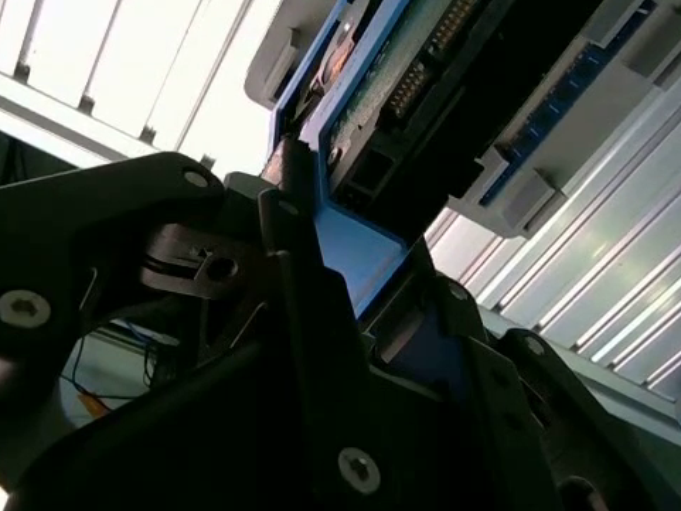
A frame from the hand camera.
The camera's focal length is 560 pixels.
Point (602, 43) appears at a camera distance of 29.7 centimeters.
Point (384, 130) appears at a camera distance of 13.3 centimeters.
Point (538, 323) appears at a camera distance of 43.9 centimeters.
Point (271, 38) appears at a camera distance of 30.7 centimeters.
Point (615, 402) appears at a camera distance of 48.7 centimeters.
